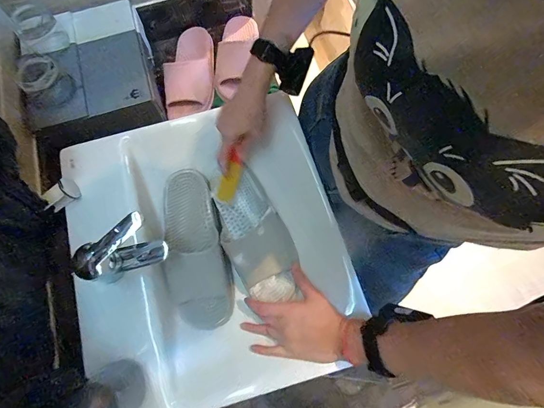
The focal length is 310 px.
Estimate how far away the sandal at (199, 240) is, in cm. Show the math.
Endpoints: (174, 172), (211, 330)
Actual size ≈ 27.4 cm
Size in pixels = √((211 - 174)² + (330 - 172)²) = 162 px
Depth = focal length × actual size / size in pixels = 310 × 27.4 / 162 = 52.4 cm
